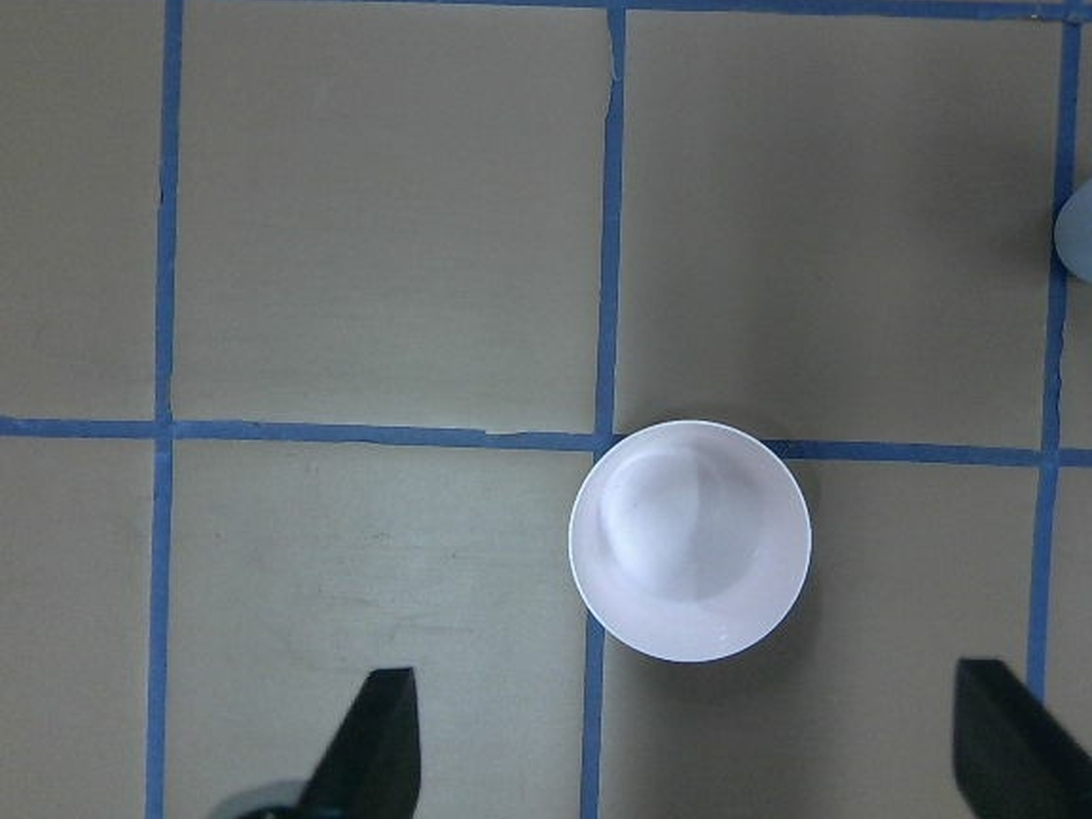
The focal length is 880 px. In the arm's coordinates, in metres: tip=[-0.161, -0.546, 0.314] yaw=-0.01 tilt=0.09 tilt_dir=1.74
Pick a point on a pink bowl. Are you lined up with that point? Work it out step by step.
Pink bowl: pixel (691, 539)
Spot straight below the gripper: (645, 465)
Gap right in the image ≈ 0.023 m
Gap up in the image ≈ -0.041 m
Image right, in the arm's axes = (cos(yaw), sin(yaw)) = (cos(-0.01), sin(-0.01)) = (1.000, -0.010)
Image up, in the arm's axes = (-sin(yaw), cos(yaw)) = (0.010, 1.000)
Move = gap right × image right + gap up × image up = 0.023 × (1.000, -0.010) + (-0.041) × (0.010, 1.000) = (0.023, -0.041) m
New position = tip + move = (-0.161, -0.546) + (0.023, -0.041) = (-0.138, -0.587) m
Length of the move = √(0.023² + (-0.041)²) = 0.047 m
Lined up (within 0.02 m)? 0.047 ≥ 0.02, so no
